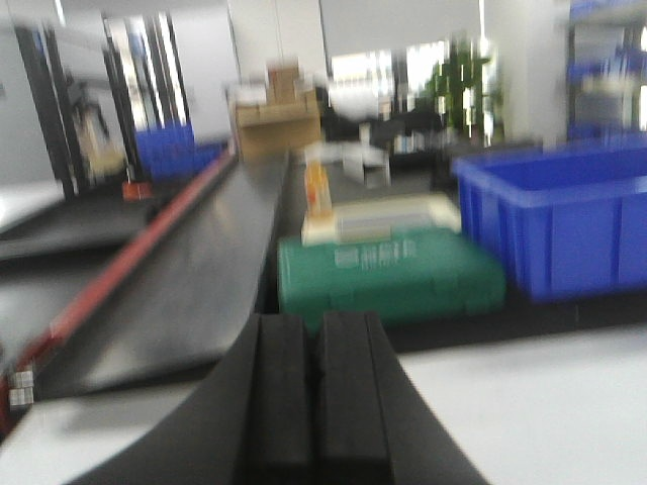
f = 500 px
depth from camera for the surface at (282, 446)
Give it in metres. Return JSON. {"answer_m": 0.08}
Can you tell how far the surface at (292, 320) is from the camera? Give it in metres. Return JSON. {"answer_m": 0.11}
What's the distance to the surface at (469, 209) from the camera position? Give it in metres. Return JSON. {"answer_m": 0.95}
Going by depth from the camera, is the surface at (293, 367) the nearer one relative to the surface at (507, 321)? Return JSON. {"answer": true}
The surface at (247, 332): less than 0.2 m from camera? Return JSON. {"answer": true}
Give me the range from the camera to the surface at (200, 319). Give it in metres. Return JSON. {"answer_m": 0.78}
